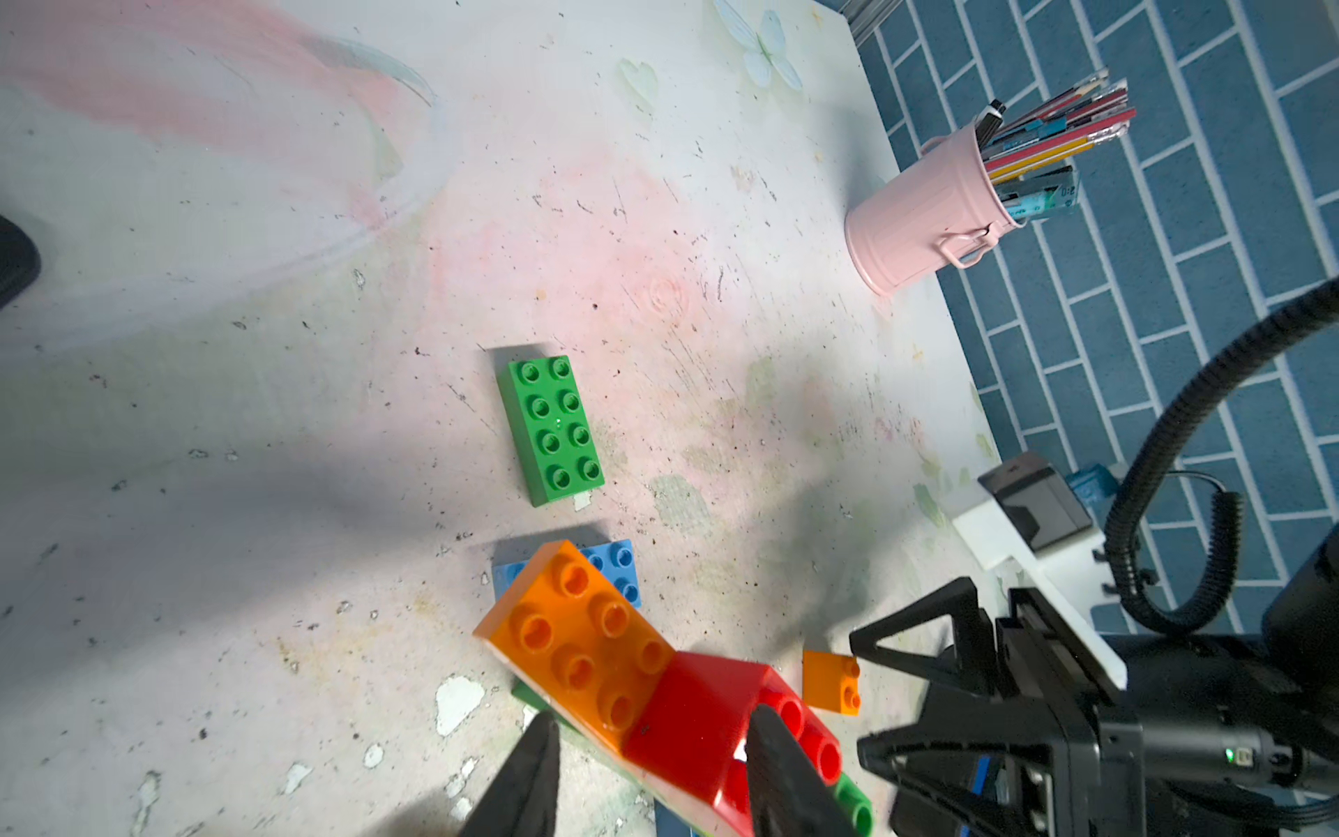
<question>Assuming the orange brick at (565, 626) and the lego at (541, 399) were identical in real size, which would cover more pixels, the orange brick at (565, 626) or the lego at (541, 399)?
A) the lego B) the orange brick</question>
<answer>B)</answer>
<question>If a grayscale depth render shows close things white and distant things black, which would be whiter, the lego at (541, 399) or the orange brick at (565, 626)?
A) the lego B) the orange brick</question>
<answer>B)</answer>
